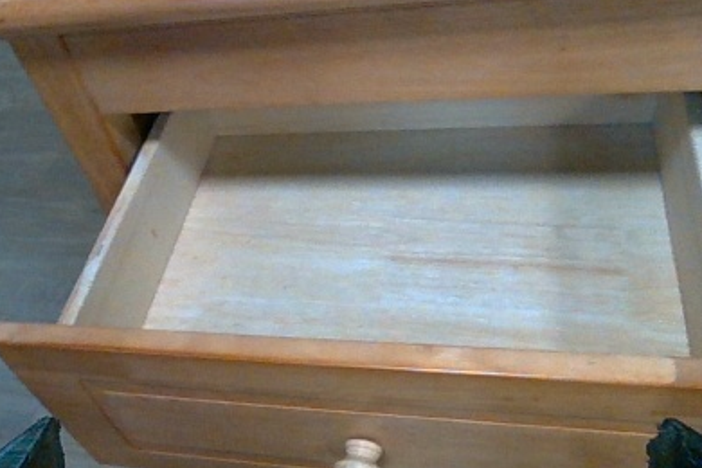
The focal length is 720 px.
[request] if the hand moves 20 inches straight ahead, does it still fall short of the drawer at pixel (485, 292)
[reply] no
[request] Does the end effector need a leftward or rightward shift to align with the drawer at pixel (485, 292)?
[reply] Right, that's it.
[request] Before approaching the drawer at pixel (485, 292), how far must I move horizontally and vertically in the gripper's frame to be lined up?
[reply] It's 4.4 inches to the right and 6.2 inches down in the gripper's frame.
